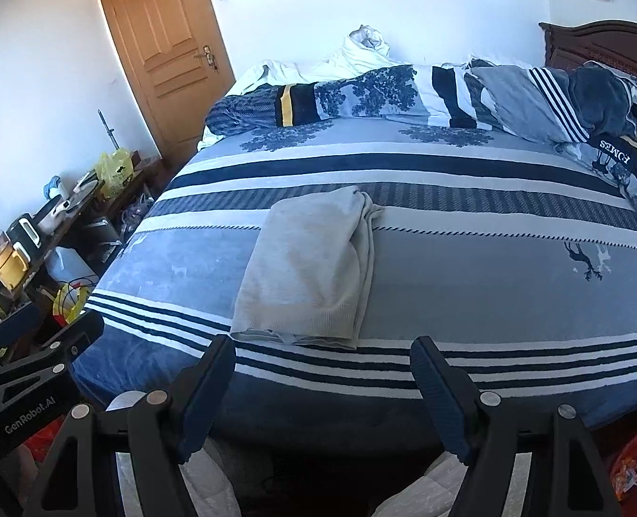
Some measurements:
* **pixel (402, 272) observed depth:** 48.4 cm
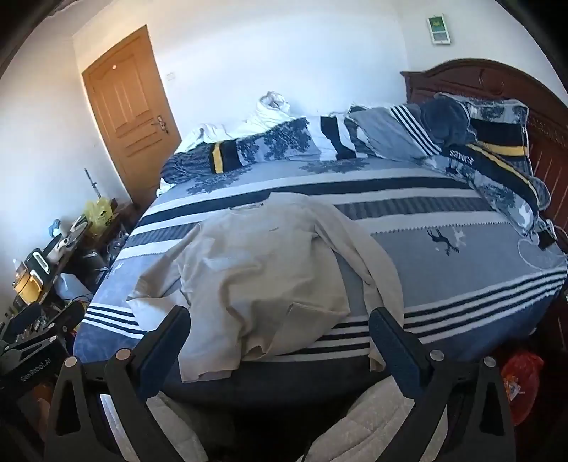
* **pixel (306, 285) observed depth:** 44.0 cm
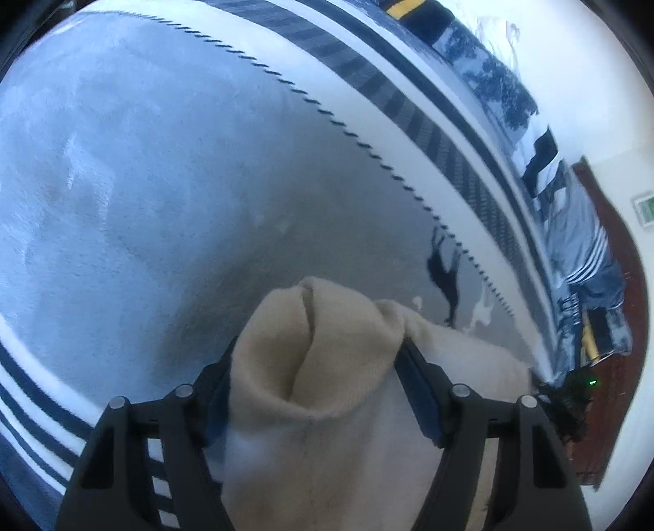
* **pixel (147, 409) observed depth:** 5.8 cm
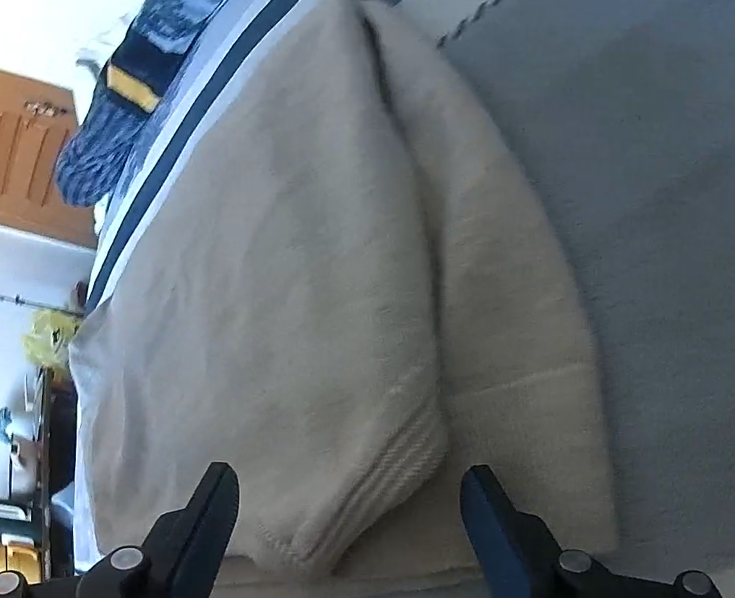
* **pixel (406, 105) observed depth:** 16.7 cm
